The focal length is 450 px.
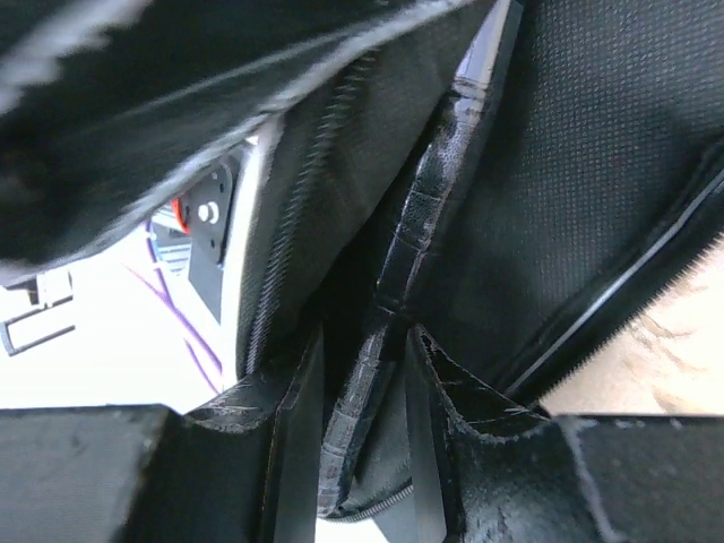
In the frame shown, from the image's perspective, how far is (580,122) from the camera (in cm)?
12.4

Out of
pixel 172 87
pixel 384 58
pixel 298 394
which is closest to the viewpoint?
pixel 172 87

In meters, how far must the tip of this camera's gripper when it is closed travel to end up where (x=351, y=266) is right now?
0.023

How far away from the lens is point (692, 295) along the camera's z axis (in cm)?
11.2

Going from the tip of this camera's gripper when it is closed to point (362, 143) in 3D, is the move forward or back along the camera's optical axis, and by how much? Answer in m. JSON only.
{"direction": "back", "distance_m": 0.030}

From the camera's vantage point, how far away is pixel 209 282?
31.1 cm

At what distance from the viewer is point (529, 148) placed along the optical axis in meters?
0.135

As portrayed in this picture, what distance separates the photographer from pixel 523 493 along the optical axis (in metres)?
0.030

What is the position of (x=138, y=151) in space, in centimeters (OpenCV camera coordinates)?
(-3.4, -1.8, 6.4)

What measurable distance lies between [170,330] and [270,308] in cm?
30.7

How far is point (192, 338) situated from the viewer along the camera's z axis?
35.3cm

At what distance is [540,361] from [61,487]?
0.460ft

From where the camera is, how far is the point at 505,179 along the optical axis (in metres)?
0.142

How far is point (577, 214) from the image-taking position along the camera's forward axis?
0.423 ft

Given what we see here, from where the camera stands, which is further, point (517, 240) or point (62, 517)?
point (517, 240)

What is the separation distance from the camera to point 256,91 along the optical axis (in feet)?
0.213

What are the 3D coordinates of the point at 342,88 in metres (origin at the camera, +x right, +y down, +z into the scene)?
(-0.007, -0.044, 0.102)

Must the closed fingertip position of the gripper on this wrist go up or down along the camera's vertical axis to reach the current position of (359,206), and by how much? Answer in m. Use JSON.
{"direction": "up", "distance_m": 0.039}

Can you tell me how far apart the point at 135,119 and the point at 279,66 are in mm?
22

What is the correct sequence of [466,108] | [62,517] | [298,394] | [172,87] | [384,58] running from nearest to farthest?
[62,517], [172,87], [298,394], [384,58], [466,108]

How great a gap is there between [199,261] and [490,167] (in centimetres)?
23.7

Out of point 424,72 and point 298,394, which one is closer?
point 298,394

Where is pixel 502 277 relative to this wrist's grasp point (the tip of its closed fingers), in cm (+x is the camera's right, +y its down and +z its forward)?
(4.6, -1.8, 0.1)

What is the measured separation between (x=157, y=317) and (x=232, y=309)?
33.3 cm

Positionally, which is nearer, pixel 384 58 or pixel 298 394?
pixel 298 394

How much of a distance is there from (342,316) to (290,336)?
2.5 cm

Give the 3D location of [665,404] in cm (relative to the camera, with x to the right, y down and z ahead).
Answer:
(8.1, 3.5, 12.2)
